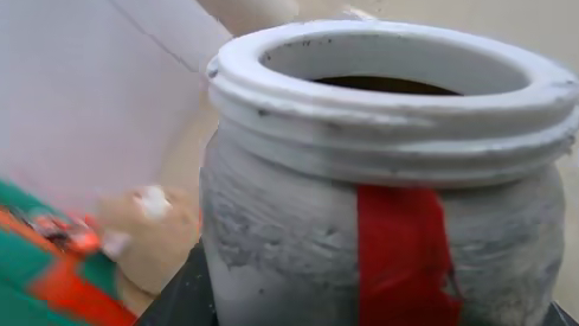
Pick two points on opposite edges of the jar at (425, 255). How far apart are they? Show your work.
Real size ≈ 4.5 cm
Opposite edges: (207, 255), (561, 255)
Size in the image = 561 - 207 = 354 px
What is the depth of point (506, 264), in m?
0.054
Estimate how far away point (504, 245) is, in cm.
5.4
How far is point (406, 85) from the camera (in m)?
0.070
